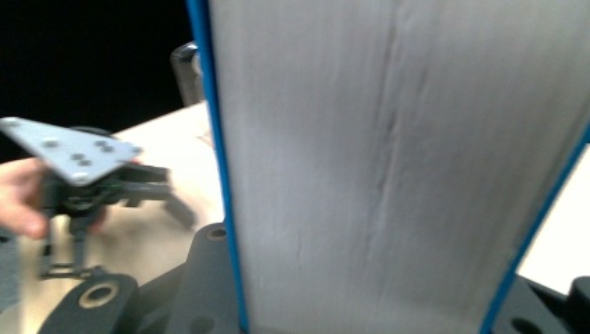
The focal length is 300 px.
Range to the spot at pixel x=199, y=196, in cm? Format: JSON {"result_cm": 38.4}
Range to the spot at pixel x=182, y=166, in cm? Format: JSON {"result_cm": 45.1}
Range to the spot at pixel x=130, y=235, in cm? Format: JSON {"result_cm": 33.8}
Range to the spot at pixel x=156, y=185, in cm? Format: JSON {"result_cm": 32.5}
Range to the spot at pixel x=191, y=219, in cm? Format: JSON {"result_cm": 33.8}
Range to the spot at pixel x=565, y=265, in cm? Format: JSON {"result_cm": 25.5}
